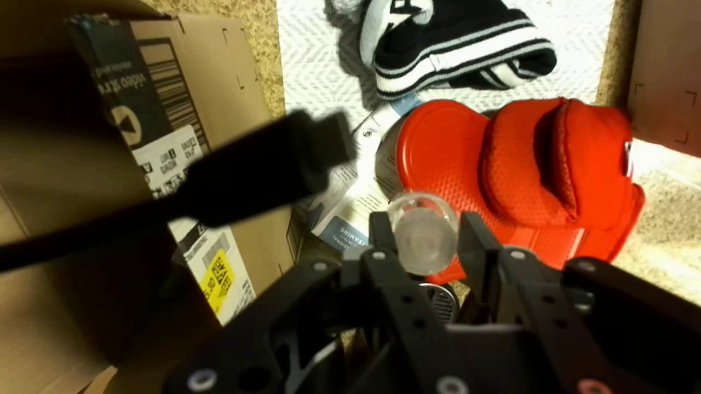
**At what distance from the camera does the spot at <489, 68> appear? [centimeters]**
42.0 cm

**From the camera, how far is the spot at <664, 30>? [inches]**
16.0 in

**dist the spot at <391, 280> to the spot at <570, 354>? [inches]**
1.8 in

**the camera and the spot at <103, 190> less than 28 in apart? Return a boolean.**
true

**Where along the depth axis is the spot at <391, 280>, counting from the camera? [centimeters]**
11.1 cm

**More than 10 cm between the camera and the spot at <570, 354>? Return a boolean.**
false

